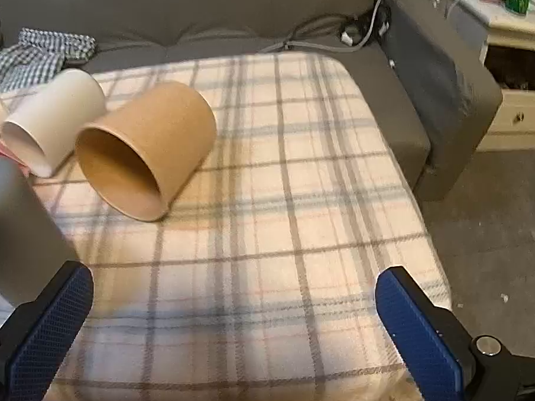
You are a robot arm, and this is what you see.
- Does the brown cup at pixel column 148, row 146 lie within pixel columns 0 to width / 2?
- Yes
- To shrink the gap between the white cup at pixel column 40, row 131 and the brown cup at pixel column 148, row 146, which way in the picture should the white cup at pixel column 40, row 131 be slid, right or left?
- Right
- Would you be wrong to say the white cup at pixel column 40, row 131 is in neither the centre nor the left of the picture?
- Yes
